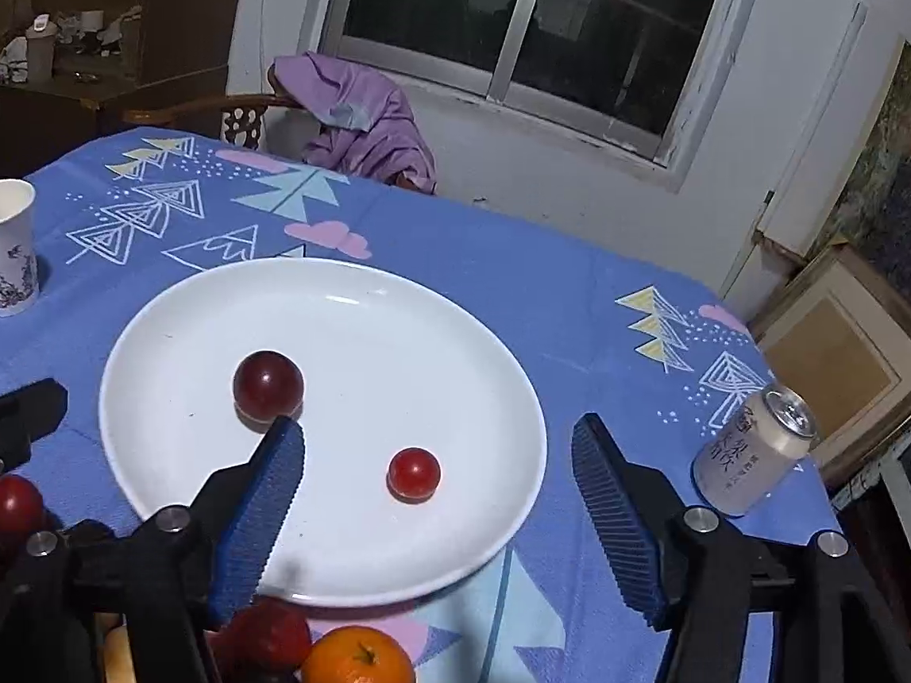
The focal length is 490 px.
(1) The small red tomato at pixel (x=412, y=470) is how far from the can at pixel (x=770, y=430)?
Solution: Best guess: 0.232 m.
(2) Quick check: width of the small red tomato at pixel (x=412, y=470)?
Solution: About 0.027 m, judging by the image.
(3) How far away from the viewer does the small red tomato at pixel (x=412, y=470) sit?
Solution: 0.239 m or so.
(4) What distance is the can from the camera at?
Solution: I'd say 0.260 m.
